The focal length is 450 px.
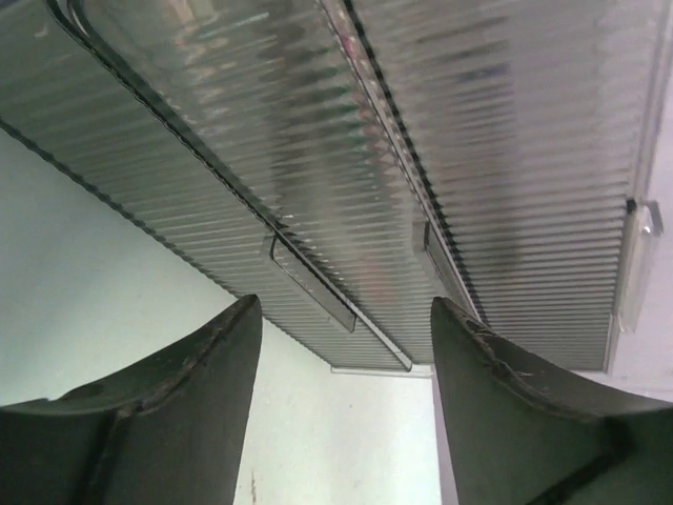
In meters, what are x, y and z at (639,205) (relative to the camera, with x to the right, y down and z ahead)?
(0.076, -0.012, 0.111)

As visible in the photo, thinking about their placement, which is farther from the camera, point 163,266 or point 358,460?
point 358,460

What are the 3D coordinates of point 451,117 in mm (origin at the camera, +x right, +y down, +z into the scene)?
(25, -29, 98)

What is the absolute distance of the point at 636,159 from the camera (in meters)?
0.101

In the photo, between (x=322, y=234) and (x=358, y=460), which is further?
(x=358, y=460)

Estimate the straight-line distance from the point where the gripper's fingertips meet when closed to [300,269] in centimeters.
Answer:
2.4

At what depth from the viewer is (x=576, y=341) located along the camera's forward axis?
18.8 cm

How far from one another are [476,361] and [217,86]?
82 millimetres

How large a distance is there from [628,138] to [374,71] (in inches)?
2.28

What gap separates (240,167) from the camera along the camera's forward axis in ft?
0.407

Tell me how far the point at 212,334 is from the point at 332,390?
196mm

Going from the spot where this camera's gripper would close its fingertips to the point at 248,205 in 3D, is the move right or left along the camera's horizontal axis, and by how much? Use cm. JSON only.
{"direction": "left", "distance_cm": 3.0}

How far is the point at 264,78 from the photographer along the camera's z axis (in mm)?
97

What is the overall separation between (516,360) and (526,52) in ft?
0.195

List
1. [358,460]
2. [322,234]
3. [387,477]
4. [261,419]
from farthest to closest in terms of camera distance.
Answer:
[387,477], [358,460], [261,419], [322,234]

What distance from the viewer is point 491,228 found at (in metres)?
0.130

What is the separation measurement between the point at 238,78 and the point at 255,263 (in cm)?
8.7

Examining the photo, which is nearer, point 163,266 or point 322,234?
point 322,234

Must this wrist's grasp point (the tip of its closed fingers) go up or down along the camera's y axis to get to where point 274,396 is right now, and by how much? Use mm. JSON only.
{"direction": "down", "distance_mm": 56}

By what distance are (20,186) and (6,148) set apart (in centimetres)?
1.1

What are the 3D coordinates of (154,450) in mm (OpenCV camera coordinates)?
(-27, 29, 67)

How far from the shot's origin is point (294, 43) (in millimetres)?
90

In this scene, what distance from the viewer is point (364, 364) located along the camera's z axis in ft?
0.888

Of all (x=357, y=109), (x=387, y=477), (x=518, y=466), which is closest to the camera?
(x=518, y=466)

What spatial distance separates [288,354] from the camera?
249 millimetres

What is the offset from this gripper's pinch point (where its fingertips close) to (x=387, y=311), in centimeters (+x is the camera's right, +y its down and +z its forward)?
(1.8, 0.7, 4.4)

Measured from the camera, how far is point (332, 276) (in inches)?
6.74
